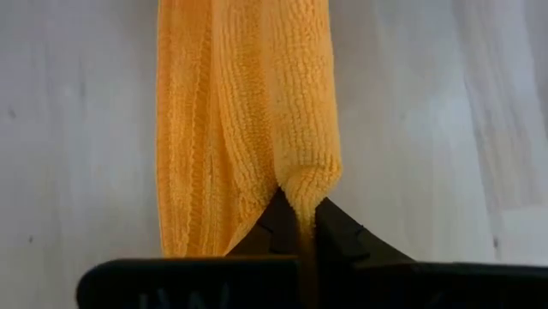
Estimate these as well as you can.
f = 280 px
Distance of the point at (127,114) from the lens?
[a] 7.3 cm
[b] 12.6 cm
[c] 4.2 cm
[b] 12.6 cm
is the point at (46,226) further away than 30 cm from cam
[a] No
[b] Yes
[a] No
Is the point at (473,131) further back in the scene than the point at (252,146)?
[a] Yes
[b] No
[a] Yes
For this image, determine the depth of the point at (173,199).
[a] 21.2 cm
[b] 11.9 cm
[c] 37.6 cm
[b] 11.9 cm
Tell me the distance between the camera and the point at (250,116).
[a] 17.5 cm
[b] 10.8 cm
[b] 10.8 cm
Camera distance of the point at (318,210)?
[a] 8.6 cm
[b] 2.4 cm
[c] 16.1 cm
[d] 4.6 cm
[a] 8.6 cm
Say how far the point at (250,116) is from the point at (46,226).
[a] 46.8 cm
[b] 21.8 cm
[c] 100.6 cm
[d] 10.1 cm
[d] 10.1 cm
